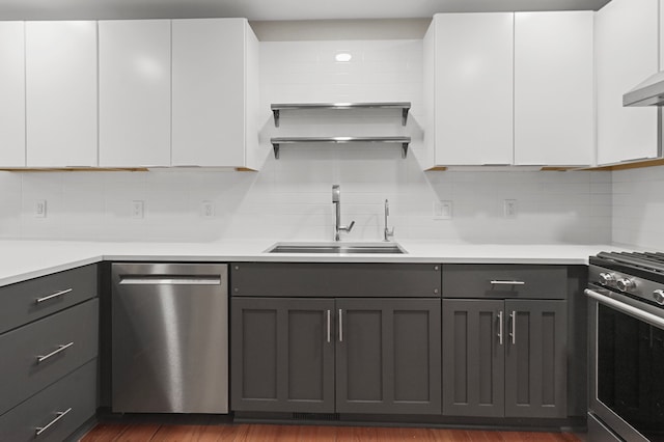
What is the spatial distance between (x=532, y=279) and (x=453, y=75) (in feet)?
3.80

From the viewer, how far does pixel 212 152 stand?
254 cm

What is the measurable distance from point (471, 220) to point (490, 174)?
1.00 ft

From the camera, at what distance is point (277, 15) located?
2773 millimetres

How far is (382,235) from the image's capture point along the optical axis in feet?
9.42

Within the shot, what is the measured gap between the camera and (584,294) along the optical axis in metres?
2.12

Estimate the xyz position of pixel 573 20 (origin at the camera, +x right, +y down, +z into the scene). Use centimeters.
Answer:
(130, -108, 244)

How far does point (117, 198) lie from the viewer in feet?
9.59

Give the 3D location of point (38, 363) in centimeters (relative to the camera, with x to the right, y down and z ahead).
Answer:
(-115, 56, 178)

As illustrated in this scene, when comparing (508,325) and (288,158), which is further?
(288,158)

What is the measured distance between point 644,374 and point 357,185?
175 centimetres

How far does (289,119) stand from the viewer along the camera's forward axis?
2.87m

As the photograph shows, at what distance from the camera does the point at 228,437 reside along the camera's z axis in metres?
2.20

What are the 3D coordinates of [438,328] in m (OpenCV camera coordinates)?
(0.52, 0.52, 2.20)

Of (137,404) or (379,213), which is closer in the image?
(137,404)

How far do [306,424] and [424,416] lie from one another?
1.97 ft

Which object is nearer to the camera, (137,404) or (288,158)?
(137,404)

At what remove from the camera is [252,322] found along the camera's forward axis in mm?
2246

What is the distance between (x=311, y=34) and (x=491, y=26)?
3.53 feet

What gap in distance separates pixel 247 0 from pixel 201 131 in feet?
2.61

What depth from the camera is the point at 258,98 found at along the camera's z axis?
9.38 feet
